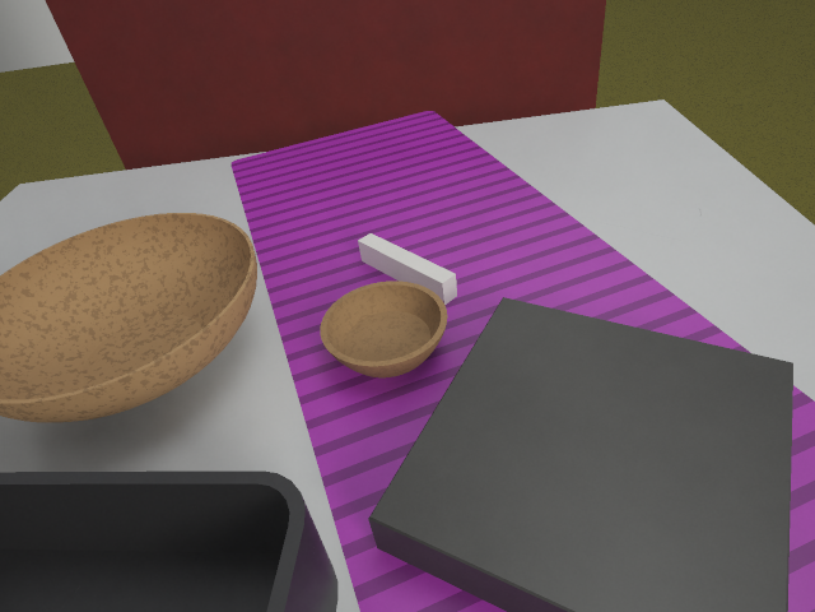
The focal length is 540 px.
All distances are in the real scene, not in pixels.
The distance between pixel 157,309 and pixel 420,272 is 19.0 cm.
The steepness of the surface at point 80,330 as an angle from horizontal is 32 deg.
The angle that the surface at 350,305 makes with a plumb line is 23 deg.
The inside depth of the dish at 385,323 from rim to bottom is 1.6 cm.
